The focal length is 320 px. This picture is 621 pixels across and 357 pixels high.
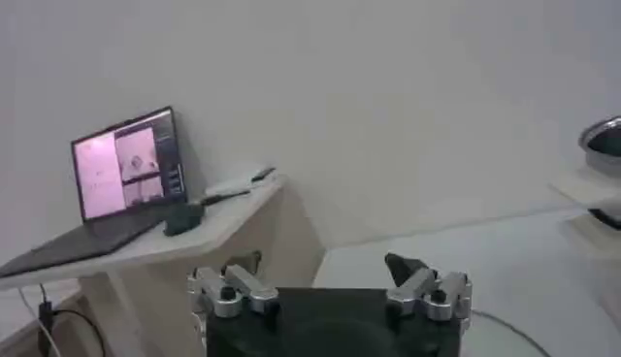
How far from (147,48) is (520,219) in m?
0.970

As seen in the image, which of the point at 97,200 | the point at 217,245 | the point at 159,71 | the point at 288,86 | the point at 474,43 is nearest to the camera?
the point at 217,245

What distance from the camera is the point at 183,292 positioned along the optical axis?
1.001 m

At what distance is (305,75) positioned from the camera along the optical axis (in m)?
0.728

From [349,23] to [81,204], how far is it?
88.3 cm

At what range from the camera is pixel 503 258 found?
556mm

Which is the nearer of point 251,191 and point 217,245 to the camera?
point 217,245

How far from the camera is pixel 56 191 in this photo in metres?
1.038

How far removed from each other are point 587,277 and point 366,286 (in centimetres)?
33.4

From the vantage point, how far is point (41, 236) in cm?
111.8

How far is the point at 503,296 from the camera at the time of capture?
0.475 meters

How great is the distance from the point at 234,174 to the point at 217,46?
317 mm

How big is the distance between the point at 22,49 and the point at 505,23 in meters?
1.263

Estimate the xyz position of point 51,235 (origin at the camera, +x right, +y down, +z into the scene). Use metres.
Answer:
(-0.886, 0.194, 1.097)

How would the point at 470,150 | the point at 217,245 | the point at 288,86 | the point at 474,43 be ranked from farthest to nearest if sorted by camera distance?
the point at 288,86 > the point at 470,150 > the point at 474,43 > the point at 217,245

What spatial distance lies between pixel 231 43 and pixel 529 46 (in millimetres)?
624

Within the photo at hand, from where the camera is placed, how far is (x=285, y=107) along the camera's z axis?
29.87 inches

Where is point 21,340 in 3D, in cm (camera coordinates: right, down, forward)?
(-87.9, 49.7, 98.1)

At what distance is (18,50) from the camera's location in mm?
944

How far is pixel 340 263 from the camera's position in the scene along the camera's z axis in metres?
0.722

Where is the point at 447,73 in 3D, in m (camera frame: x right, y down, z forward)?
(0.283, -0.215, 0.647)

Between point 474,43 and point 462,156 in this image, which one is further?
point 462,156

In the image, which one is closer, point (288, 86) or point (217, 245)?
point (217, 245)
